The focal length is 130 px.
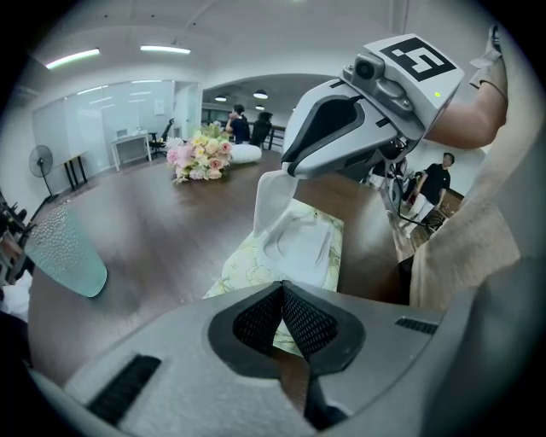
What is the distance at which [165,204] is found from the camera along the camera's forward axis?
0.727 feet

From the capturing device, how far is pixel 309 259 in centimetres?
11.7

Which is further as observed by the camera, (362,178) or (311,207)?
(362,178)

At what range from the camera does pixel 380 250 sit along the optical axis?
238 mm

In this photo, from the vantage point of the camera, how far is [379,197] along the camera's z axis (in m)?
0.567

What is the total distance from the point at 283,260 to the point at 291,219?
5.7 cm

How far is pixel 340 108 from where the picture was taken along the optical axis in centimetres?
10.1

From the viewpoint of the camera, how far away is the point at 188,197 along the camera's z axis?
254 mm

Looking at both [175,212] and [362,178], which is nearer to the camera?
[175,212]

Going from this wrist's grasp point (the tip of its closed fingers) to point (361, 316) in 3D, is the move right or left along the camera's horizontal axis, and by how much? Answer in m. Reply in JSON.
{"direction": "right", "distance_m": 0.033}

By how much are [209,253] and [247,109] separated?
5299mm

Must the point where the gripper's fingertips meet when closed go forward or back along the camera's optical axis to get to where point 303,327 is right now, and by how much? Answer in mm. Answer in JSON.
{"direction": "back", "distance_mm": 44}

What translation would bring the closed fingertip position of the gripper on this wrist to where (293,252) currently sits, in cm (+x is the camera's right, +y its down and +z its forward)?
(0.7, -2.1, 1.0)

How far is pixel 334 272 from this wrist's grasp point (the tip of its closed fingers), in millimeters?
50

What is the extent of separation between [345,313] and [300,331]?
0.035m

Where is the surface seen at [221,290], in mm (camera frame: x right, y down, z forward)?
(-50, 64, 100)

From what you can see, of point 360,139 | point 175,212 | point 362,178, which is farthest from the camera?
point 362,178

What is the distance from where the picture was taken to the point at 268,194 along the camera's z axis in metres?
0.098

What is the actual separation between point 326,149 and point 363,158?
0.038 m

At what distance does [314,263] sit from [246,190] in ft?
0.873

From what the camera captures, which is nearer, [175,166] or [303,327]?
[303,327]

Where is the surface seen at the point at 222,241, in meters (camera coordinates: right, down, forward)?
(-0.085, 0.036, 0.185)

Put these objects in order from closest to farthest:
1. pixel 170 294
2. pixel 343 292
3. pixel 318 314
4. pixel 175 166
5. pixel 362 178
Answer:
pixel 318 314, pixel 170 294, pixel 343 292, pixel 175 166, pixel 362 178

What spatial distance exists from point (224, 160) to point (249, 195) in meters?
0.149

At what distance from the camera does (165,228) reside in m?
0.178

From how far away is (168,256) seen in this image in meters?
0.144

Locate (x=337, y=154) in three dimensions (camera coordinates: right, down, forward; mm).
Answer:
(49, -52, 95)
